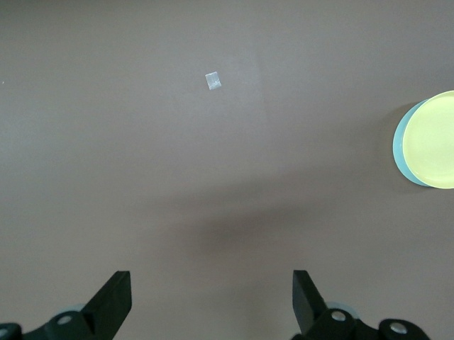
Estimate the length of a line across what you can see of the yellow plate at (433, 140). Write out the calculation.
Actual size ≈ 16.0 cm
Edge pixels: (428, 100), (428, 184)
Size in pixels = 184 - 100 = 84 px
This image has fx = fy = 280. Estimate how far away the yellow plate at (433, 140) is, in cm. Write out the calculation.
Distance from the camera = focal length × actual size / size in pixels = 280 × 16.0 / 84 = 53.3 cm
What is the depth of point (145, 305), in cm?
60.9
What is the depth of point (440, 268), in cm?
57.9
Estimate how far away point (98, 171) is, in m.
0.561
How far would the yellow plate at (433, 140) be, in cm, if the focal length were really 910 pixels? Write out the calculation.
Distance from the camera = focal length × actual size / size in pixels = 910 × 16.0 / 84 = 173.3 cm
